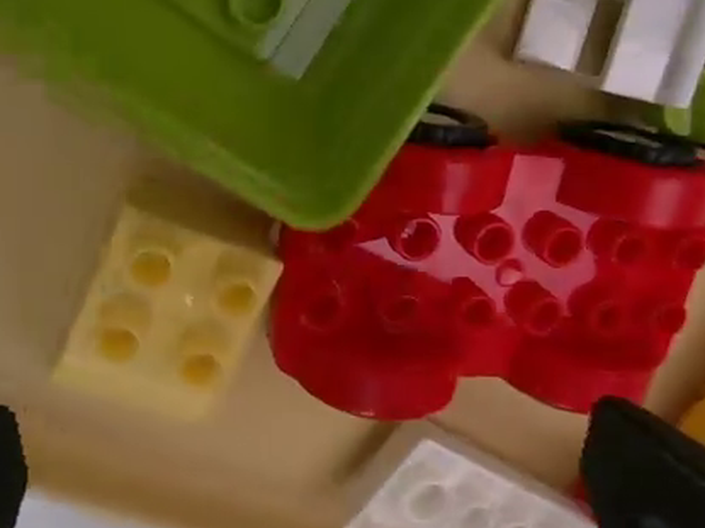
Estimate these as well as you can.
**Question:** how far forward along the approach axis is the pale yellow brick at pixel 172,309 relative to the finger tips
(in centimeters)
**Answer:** 4.2cm

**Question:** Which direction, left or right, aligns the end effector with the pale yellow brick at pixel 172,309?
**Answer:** left

